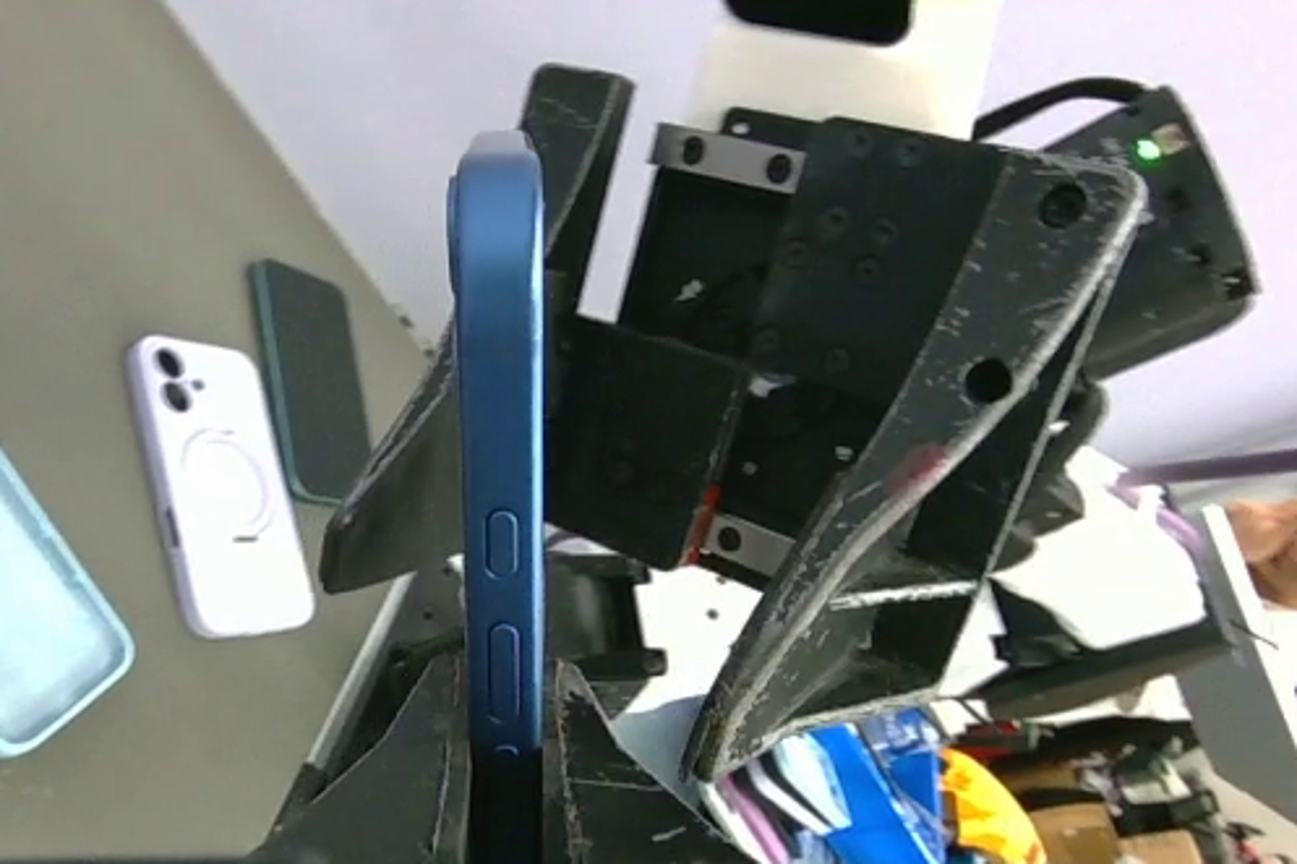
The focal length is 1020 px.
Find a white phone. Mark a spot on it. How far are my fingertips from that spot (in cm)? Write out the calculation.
Where the fingertips would meet: pixel (510, 684), depth ≈ 14.9 cm
White phone: pixel (197, 395), depth ≈ 50.5 cm
Forward = object depth − fingertip depth = 50.5 − 14.9 = 35.6 cm
Right of the fingertips ≈ -15.3 cm
Down from the fingertips ≈ -9.7 cm
Distance = √(forward² + right² + down²) = √(35.6² + (-15.3)² + (-9.7)²) = 39.9 cm
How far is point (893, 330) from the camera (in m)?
0.197
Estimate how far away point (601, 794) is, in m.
0.093
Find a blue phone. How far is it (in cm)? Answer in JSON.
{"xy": [499, 178], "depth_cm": 8.6}
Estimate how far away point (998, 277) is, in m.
0.170
